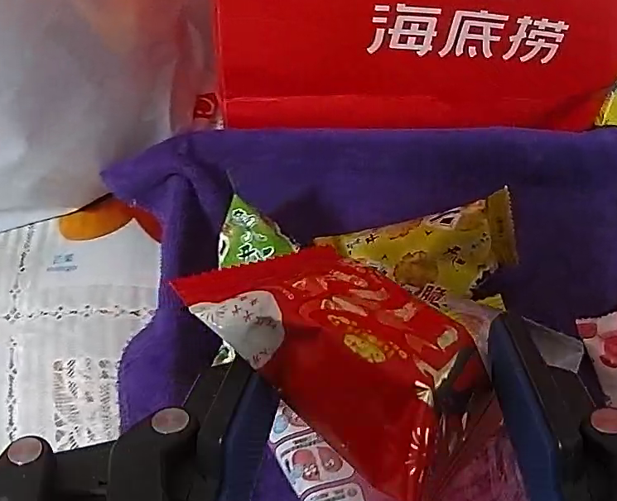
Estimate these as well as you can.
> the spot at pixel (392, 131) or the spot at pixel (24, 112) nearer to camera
spot at pixel (24, 112)
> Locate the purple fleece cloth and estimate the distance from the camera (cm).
(562, 182), 26.2 centimeters
